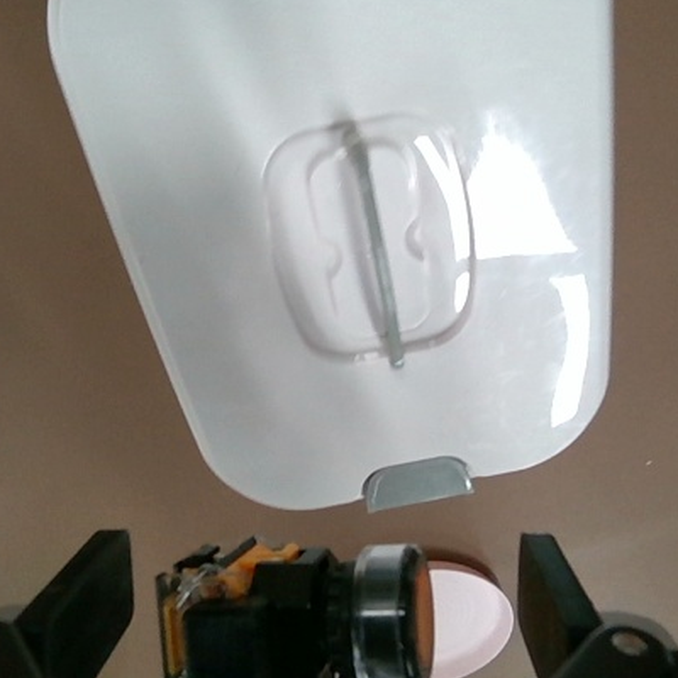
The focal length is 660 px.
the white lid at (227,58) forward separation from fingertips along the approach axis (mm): 124
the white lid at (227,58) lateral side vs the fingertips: left
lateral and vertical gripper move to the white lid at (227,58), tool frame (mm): left 48, up 162
